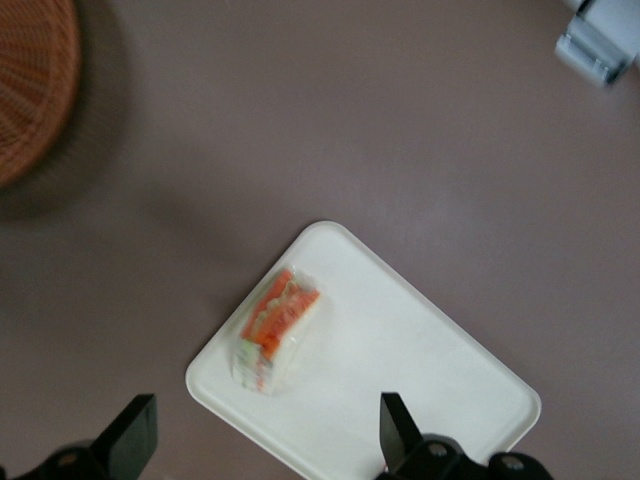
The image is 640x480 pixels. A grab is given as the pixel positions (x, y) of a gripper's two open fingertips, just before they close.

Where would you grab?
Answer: [[220, 320], [297, 354]]

